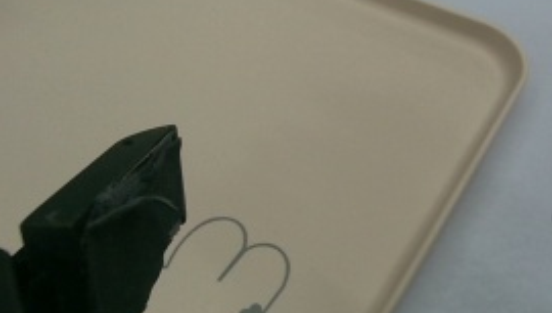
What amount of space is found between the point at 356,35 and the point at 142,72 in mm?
123

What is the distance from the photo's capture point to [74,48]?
10.94 inches

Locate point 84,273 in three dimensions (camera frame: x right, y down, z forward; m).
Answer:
(-0.027, 0.016, 0.068)

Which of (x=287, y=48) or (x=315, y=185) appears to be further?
(x=287, y=48)

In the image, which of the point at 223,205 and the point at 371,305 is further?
the point at 223,205

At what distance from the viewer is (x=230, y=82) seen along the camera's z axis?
0.242 meters

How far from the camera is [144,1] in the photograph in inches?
11.68

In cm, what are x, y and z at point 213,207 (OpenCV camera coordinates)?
(-2.6, 2.2, 20.1)

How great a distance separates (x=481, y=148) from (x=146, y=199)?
15.3 cm

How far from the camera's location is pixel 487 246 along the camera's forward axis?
6.75 inches

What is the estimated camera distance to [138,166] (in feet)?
0.268

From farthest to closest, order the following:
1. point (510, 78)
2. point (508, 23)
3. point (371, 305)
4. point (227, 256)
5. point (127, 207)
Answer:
point (508, 23)
point (510, 78)
point (227, 256)
point (371, 305)
point (127, 207)

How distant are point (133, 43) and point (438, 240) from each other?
0.205 m

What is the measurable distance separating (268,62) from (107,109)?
0.291 ft

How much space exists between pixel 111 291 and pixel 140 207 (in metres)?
0.014

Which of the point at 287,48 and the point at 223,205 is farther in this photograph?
the point at 287,48

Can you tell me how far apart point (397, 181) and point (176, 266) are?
99 mm

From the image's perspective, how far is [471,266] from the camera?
6.64 inches

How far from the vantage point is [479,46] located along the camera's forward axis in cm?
22.6

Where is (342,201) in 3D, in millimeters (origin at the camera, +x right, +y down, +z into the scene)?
(29, 19, 192)

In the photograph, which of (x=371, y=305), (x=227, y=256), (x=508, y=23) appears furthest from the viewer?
(x=508, y=23)

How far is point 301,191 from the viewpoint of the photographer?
19.8 cm

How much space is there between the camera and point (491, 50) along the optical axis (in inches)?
8.73
